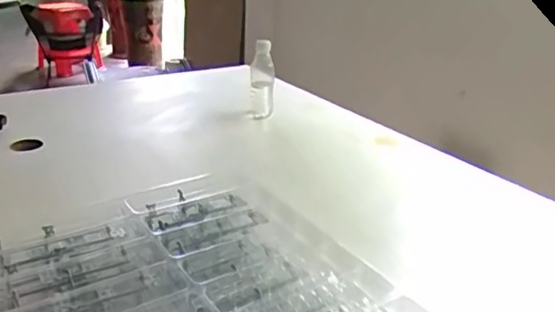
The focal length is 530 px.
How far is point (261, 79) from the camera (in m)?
1.185
